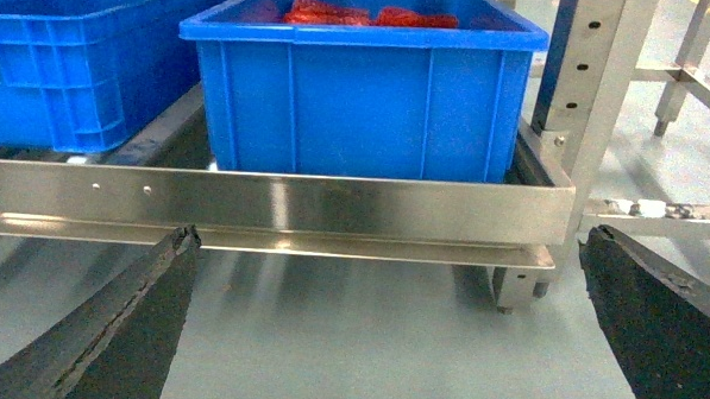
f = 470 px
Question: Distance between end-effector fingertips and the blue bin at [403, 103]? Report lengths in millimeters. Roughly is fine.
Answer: 377mm.

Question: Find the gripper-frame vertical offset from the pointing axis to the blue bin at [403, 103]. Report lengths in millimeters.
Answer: Down 143mm.

